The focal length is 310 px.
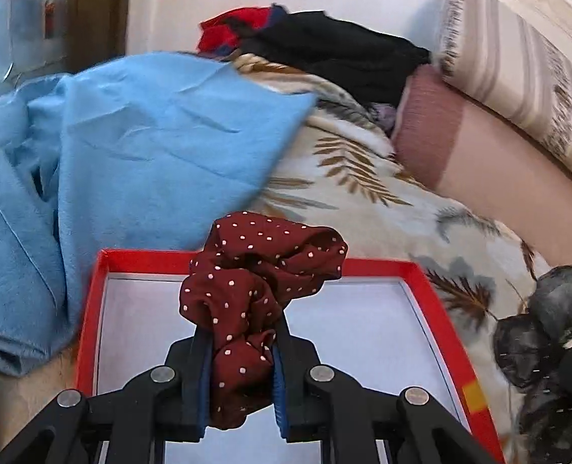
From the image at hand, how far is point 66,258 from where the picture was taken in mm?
158

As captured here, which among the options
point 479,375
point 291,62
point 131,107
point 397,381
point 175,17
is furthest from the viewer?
point 175,17

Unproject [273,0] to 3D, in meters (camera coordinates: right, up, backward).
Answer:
(-0.009, 0.625, -0.668)

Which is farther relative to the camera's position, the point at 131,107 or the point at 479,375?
the point at 131,107

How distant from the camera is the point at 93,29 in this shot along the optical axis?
64.4cm

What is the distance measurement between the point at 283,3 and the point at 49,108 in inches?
25.97

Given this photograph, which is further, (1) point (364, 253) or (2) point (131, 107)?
(2) point (131, 107)

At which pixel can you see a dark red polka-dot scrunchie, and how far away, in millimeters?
[260, 270], 110 millimeters

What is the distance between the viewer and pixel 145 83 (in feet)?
1.300

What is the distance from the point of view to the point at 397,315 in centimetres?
24.7

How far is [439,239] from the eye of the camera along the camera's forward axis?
0.372 metres

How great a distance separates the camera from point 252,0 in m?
0.684

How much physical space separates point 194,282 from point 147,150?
0.243 metres

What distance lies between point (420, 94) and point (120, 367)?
608 mm

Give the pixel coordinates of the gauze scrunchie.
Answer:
[558, 351]

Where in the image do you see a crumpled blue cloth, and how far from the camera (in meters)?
[44, 200], 0.188 meters

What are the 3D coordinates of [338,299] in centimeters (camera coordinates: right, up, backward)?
(4.2, -5.3, -23.9)

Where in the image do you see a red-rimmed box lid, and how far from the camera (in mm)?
(433, 303), 246 mm

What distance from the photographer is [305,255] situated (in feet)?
0.377

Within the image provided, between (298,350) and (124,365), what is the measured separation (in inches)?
4.66

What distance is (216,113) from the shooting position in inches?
15.63
